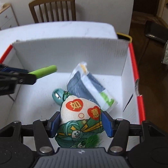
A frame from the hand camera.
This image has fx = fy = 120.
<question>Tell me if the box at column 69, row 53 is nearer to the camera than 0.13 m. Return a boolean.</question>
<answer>false</answer>
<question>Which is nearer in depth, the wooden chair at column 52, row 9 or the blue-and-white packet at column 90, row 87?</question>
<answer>blue-and-white packet</answer>
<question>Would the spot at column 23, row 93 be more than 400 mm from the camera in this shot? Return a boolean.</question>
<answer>false</answer>
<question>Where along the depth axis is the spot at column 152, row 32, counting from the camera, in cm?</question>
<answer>97.7</answer>
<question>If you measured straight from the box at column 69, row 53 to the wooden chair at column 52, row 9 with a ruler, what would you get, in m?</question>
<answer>0.988</answer>
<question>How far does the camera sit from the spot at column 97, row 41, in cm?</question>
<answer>22.9</answer>
